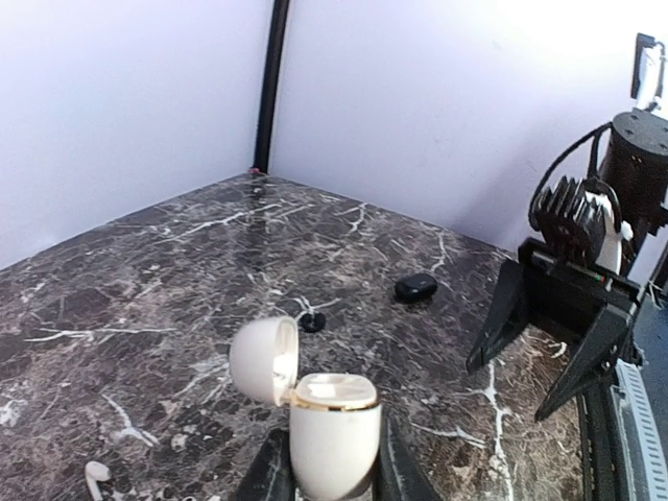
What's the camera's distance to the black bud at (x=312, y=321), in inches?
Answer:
The camera is 14.9 in from the black bud at (x=312, y=321).
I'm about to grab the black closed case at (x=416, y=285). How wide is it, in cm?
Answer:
Around 3.4 cm, I'd say.
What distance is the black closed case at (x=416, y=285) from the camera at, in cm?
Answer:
It's 44.4 cm away.
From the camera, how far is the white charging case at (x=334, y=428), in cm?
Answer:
Depth: 7.0 cm.
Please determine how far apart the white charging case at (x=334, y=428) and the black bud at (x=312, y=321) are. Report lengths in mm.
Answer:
Roughly 310 mm.
